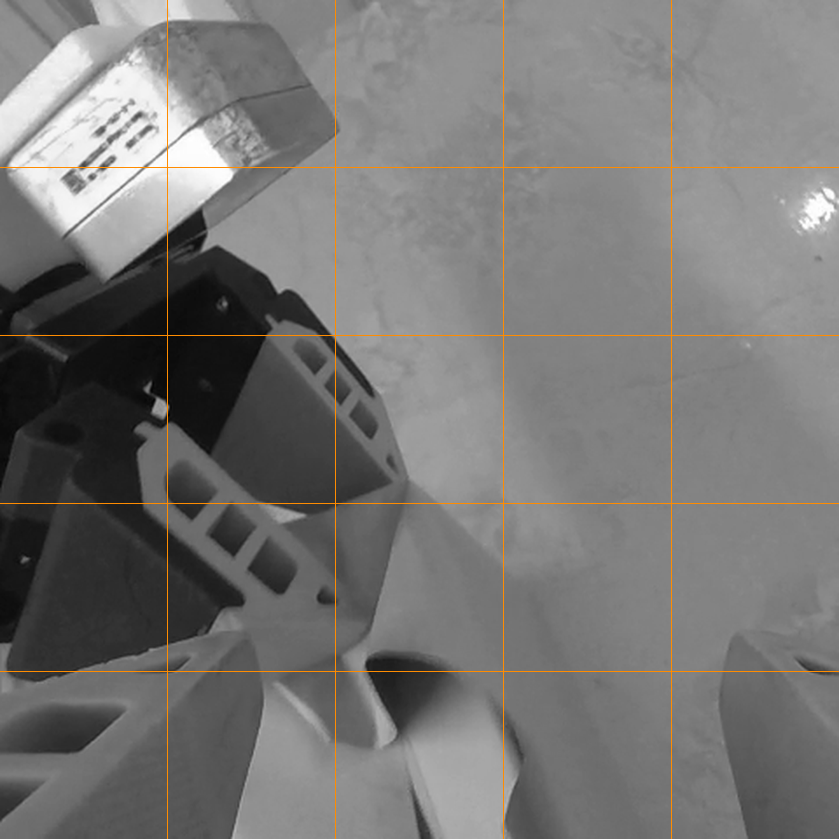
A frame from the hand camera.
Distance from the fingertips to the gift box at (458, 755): 2.4 in.
